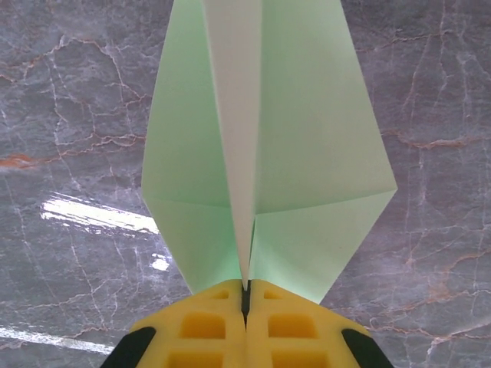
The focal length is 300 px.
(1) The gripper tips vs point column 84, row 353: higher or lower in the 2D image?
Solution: higher
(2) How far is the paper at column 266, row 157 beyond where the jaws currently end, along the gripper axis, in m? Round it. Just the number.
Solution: 0.02
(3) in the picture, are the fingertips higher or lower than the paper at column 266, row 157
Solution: lower
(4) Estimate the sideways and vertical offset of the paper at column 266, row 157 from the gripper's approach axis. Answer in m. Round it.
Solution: right 0.01; up 0.04
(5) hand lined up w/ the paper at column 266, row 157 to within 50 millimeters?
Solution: yes
